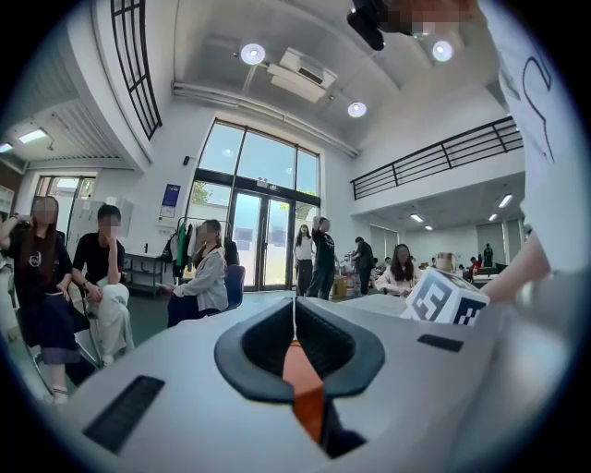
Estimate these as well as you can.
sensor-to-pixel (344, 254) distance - 9.8 feet.
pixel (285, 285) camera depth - 8.5 feet.
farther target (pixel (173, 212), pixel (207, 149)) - Pixel (207, 149).
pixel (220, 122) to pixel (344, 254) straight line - 12.6 feet.
